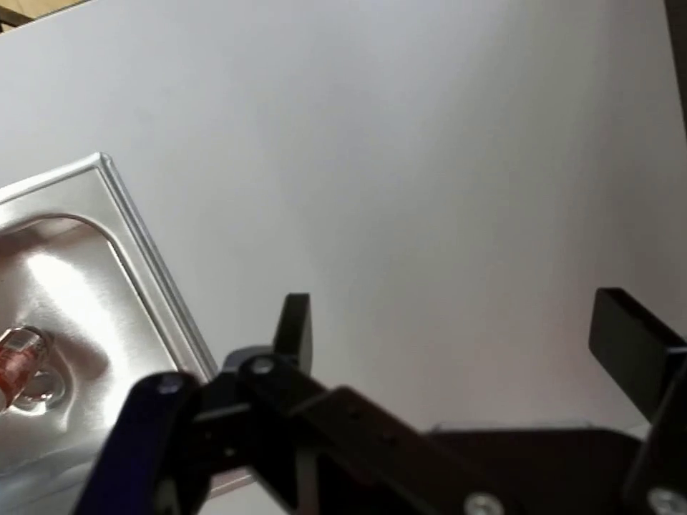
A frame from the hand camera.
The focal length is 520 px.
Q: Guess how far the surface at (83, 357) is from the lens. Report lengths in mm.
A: 507 millimetres.
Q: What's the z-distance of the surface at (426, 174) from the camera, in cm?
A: 49.7 centimetres.
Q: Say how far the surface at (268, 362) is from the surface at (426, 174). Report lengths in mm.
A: 404 millimetres.
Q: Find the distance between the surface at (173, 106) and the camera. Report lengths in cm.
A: 45.4 centimetres.
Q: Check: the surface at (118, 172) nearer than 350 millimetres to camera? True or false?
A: False.
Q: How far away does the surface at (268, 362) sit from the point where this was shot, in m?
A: 0.117 metres.
